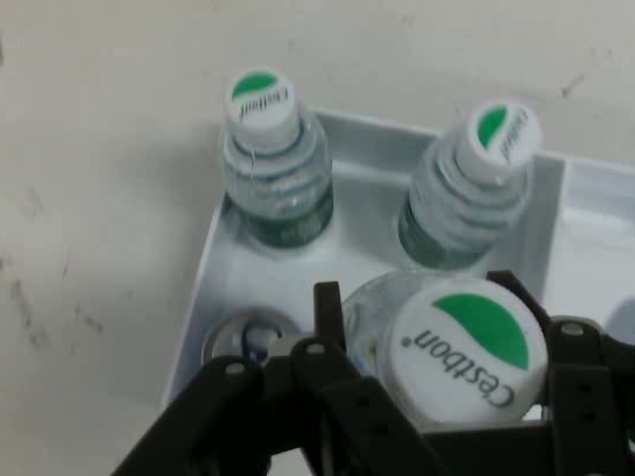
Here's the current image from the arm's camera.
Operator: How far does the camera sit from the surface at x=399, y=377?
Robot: 0.147 meters
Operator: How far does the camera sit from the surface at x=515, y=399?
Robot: 0.141 meters
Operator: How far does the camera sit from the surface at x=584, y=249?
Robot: 0.402 meters
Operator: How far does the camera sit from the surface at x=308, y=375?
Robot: 0.135 meters
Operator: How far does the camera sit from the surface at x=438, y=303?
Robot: 0.158 meters
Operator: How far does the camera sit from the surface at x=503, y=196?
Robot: 0.327 meters
